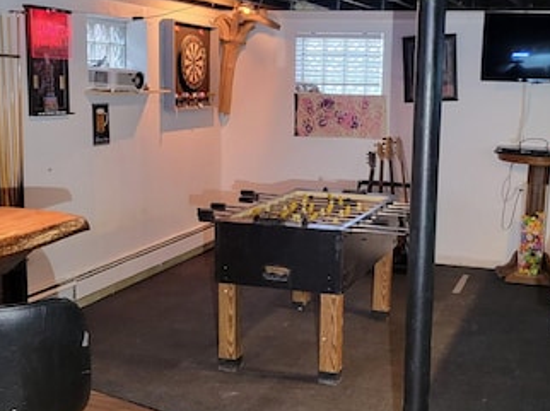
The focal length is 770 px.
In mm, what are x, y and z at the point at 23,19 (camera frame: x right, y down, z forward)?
(-1561, -1159, 4925)

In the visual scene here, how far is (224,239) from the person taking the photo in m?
4.36

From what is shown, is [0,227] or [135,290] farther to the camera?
[135,290]

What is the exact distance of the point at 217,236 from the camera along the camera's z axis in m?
4.37

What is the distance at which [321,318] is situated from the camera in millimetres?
4244

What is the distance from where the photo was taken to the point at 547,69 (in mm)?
6326

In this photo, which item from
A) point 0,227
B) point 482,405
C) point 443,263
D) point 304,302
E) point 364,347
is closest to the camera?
point 0,227

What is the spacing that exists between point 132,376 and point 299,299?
167 cm

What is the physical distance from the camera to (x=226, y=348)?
14.6 feet

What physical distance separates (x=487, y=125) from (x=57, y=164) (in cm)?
367

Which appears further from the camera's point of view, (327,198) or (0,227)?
(327,198)

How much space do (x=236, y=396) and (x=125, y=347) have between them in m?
1.02

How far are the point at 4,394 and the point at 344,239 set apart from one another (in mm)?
2354

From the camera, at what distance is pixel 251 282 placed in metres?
4.34

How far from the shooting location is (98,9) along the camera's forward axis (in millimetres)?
5621

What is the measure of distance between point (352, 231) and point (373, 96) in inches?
125

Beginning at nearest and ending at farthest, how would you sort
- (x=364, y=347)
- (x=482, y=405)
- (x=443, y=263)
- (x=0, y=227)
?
(x=0, y=227) → (x=482, y=405) → (x=364, y=347) → (x=443, y=263)

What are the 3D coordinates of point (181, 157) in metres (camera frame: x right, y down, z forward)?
(-0.82, -0.42, 6.89)

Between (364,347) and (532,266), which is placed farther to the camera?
(532,266)

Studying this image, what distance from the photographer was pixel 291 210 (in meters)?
4.98

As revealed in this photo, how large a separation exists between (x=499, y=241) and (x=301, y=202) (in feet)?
7.80

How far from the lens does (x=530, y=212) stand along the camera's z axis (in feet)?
20.9

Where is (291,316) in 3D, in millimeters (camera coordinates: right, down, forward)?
(119, 787, 5471)
